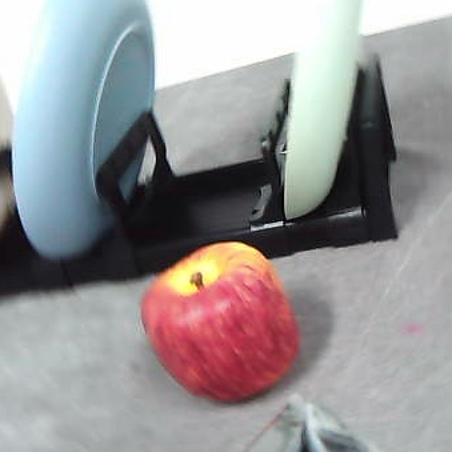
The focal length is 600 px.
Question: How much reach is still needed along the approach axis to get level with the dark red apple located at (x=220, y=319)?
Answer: approx. 13 cm

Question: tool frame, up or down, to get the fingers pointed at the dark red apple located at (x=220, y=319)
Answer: down

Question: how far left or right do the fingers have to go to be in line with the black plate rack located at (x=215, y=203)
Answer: left by 7 cm

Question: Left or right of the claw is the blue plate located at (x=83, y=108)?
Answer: left

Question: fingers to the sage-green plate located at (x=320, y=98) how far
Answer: approx. 21 cm

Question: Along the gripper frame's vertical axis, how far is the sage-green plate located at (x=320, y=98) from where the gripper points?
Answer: up by 6 cm

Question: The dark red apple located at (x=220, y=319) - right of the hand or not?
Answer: no

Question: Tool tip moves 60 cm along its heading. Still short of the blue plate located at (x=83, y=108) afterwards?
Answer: no

